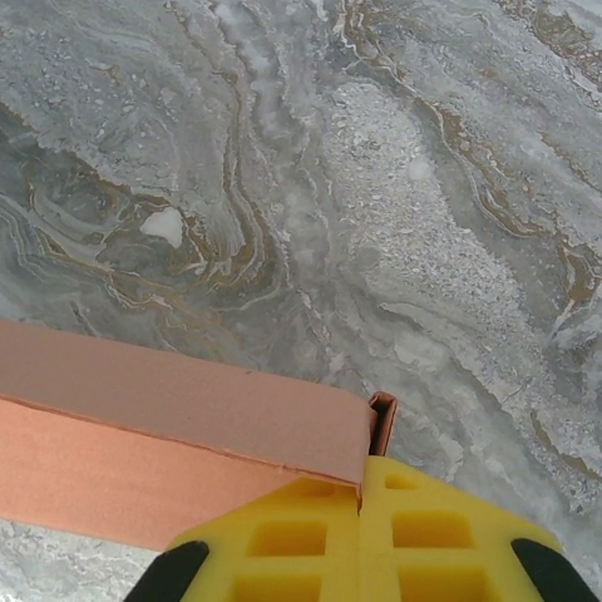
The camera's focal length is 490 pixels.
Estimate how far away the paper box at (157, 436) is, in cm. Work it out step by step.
Real size ≈ 4.3 cm
Edges: (137, 544), (174, 353)
Size in the image = sqrt((174 - 137)^2 + (544 - 353)^2) = 195 px
Distance from the camera = focal length * real size / size in the image = 490 * 4.3 / 195 = 10.8 cm
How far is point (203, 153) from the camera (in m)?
0.25
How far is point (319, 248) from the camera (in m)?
0.23
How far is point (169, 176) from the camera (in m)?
0.24
